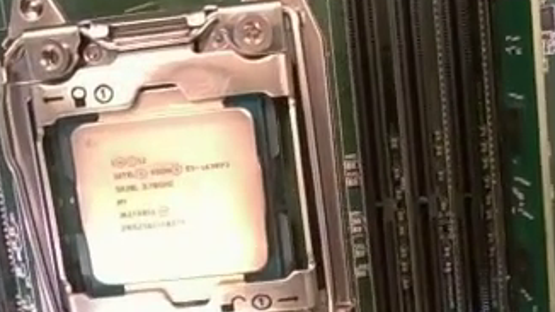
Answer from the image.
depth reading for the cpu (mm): 152
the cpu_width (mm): 43
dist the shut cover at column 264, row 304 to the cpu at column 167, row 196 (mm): 33
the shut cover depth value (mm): 158
